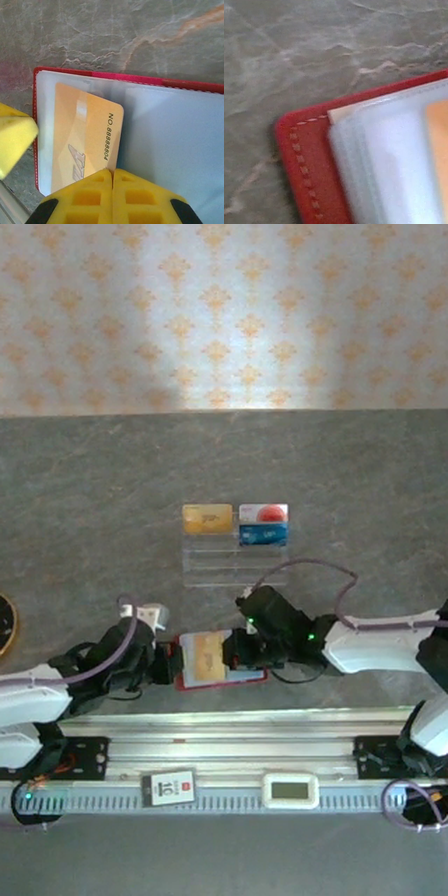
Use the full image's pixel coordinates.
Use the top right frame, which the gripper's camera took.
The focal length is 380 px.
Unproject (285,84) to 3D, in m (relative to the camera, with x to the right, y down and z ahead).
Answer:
(-0.013, -0.007, 0.101)

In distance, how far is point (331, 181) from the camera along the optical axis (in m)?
0.099

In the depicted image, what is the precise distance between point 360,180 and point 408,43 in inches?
1.88

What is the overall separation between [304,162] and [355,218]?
0.020m

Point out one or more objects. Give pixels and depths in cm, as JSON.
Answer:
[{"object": "card holder", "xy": [305, 174], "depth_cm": 9.7}]

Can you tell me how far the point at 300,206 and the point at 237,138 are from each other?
0.073ft

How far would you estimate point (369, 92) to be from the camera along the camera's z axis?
10.9 cm

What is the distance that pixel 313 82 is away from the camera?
104 millimetres

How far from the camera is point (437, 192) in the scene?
0.101 metres

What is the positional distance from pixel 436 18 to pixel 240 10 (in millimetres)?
63

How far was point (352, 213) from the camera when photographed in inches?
3.89

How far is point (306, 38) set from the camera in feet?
0.344

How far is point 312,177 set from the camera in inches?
3.82

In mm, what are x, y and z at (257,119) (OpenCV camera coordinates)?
(-19, 2, 96)

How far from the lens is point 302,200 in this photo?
96mm
